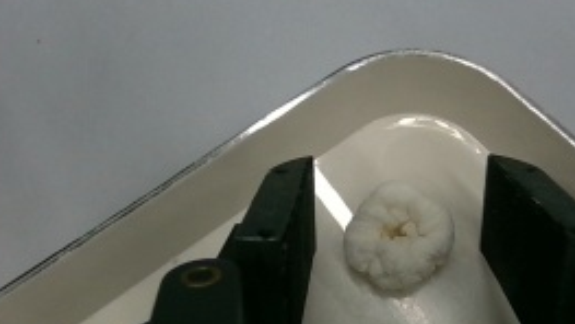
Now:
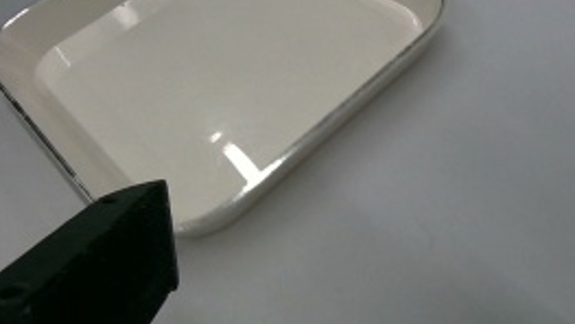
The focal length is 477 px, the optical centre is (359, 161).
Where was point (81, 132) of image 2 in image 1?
out of view
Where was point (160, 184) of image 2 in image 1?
on the gripper
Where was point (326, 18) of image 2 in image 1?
out of view
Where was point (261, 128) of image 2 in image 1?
out of view
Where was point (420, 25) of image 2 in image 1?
out of view
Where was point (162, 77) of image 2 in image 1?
out of view
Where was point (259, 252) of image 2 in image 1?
out of view
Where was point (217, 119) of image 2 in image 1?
out of view
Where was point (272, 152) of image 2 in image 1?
out of view
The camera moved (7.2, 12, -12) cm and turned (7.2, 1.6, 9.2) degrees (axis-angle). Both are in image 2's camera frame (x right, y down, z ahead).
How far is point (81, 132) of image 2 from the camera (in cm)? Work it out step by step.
In image 1: out of view, so can't triangulate
Depth by eye ≈ 18.5 cm
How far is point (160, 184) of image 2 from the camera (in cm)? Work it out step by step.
In image 1: it moves with the camera, so can't triangulate
Depth by eye ≈ 8.7 cm
